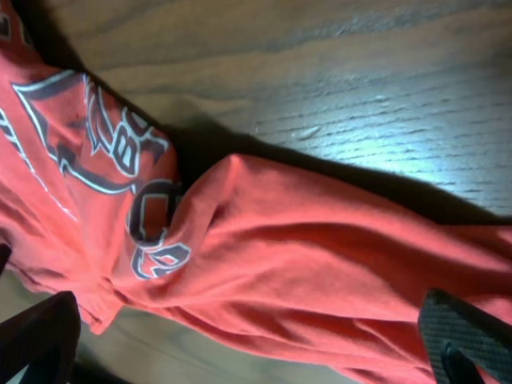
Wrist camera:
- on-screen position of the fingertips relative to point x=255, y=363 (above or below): above
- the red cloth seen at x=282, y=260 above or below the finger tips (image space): above
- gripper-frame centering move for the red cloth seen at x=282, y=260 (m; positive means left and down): [-0.018, 0.039]
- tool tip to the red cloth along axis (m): 0.080
